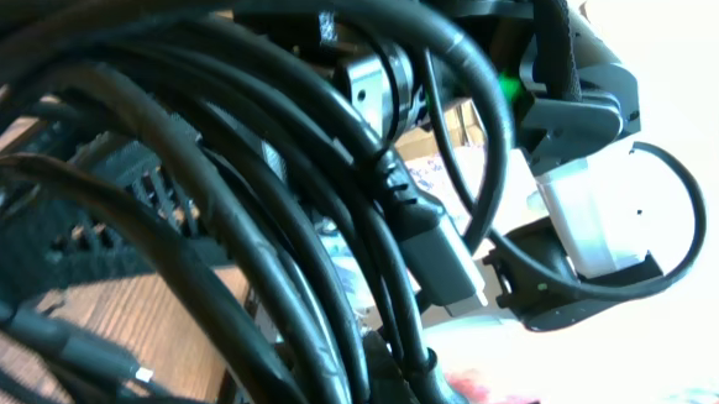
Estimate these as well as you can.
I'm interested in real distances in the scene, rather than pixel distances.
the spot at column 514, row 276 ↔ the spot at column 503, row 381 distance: 121.6 cm.
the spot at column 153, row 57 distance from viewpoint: 7.4 cm.
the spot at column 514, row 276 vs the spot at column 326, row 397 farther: The spot at column 514, row 276.
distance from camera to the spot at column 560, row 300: 36.6 cm.
